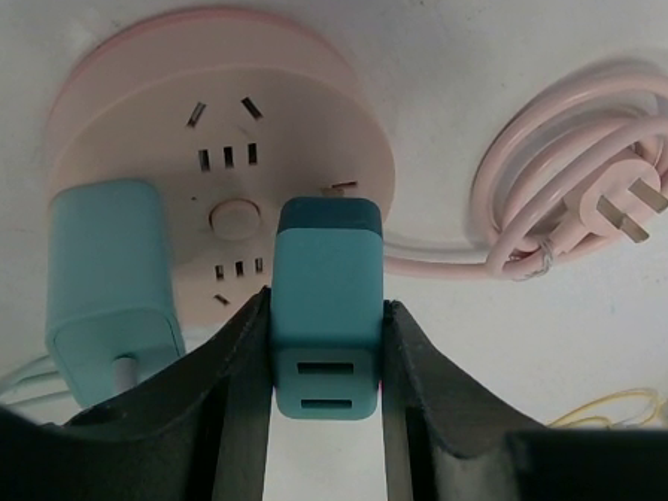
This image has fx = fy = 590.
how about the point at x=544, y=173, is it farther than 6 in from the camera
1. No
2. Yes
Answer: 2.
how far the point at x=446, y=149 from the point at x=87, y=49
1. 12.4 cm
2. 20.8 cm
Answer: 1.
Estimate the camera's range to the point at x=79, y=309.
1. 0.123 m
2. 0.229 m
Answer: 1.
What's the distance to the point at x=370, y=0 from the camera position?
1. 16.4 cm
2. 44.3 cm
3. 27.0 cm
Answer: 1.
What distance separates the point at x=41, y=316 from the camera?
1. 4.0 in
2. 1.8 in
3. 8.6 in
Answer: 3.
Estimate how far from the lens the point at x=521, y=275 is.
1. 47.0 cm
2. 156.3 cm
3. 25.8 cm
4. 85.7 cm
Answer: 3.
